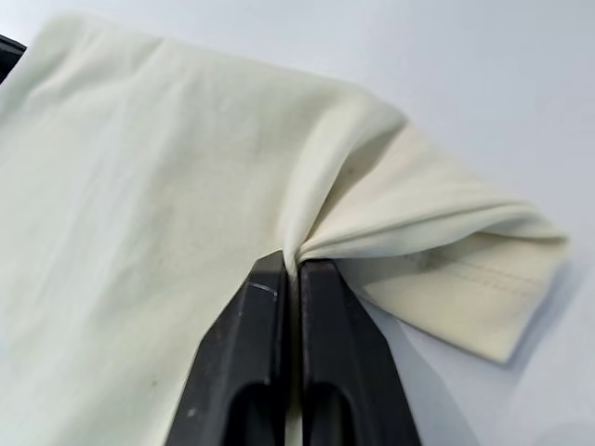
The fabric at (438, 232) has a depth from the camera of 0.080 m.
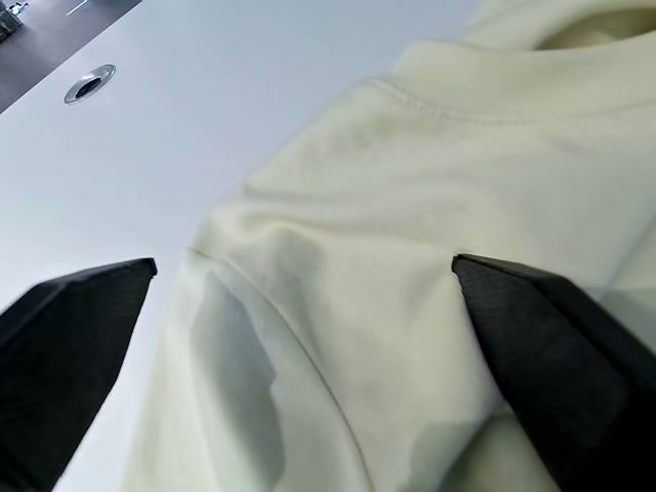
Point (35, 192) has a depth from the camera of 0.250 m.
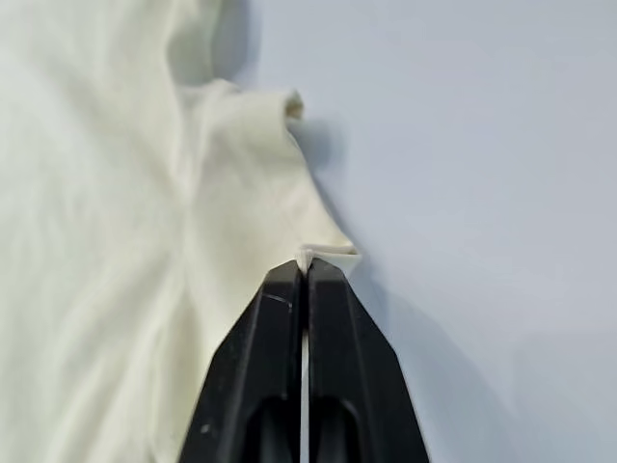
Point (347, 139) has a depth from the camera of 0.122 m.
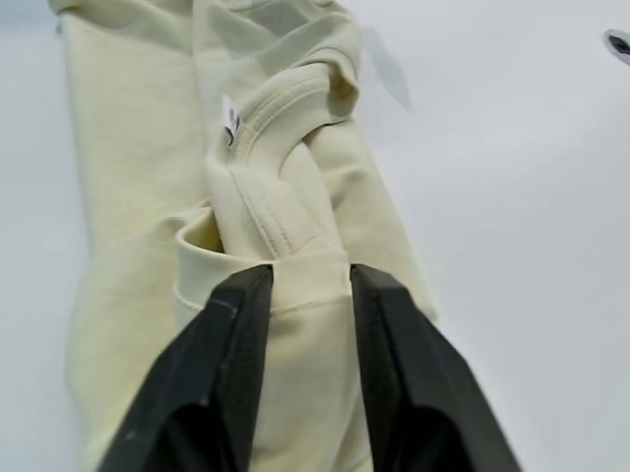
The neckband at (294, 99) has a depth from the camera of 0.147 m.
